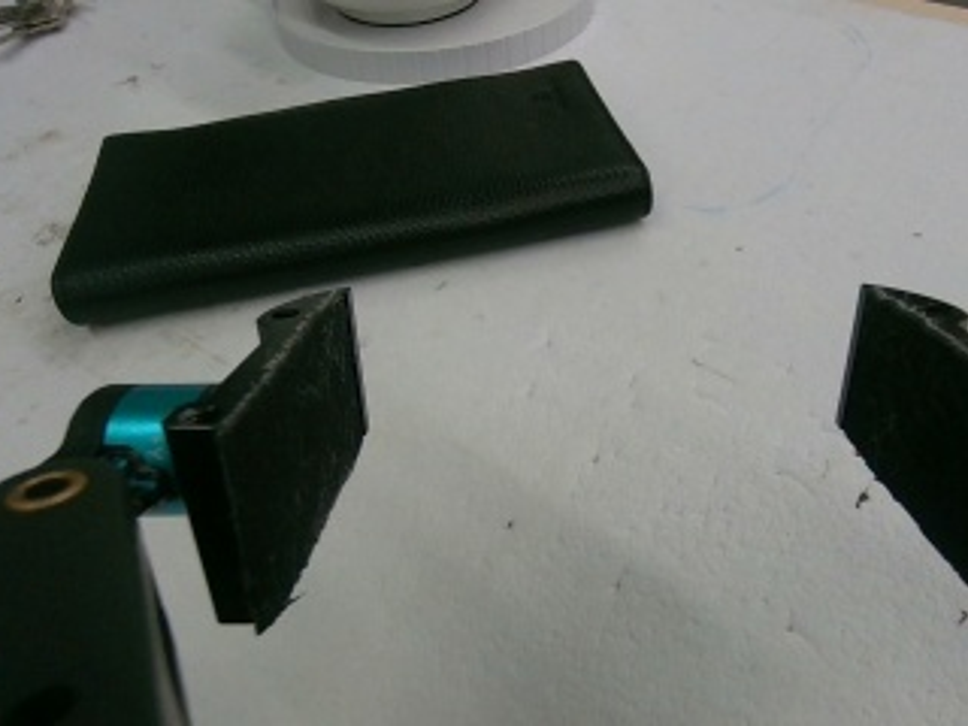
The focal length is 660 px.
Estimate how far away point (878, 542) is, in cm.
14.9
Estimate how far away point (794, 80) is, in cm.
28.6
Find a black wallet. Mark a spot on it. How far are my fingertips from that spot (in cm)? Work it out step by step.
Where the fingertips would meet: pixel (601, 400), depth ≈ 11.2 cm
Black wallet: pixel (322, 192), depth ≈ 21.4 cm
Ahead = object depth - fingertip depth = 21.4 - 11.2 = 10.2 cm
Right of the fingertips ≈ -8.3 cm
Down from the fingertips ≈ -6.2 cm
Distance = sqrt(ahead^2 + right^2 + down^2) = sqrt(10.2^2 + (-8.3)^2 + (-6.2)^2) = 14.5 cm
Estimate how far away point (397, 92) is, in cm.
25.6
